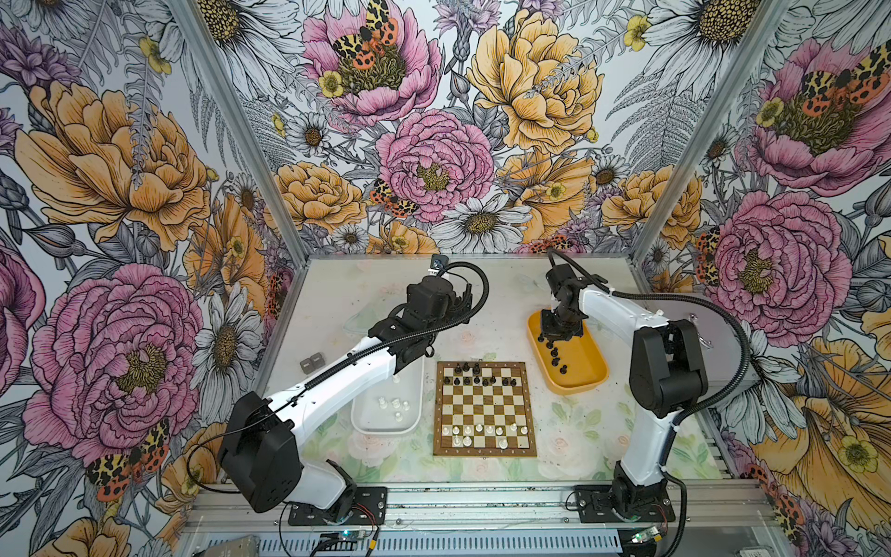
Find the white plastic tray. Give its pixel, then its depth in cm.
(393, 406), 88.7 cm
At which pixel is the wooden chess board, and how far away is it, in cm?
(481, 409), 87.9 cm
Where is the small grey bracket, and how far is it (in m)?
(316, 359), 0.962 m
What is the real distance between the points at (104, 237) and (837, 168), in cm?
126.2
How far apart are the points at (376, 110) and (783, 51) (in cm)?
90.8
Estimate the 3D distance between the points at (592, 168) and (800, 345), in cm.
64.2
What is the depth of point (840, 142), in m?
0.626
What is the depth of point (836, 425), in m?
0.631
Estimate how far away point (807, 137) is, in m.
0.685
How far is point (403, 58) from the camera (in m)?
0.825
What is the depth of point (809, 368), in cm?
67.9
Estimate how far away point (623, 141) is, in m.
0.977
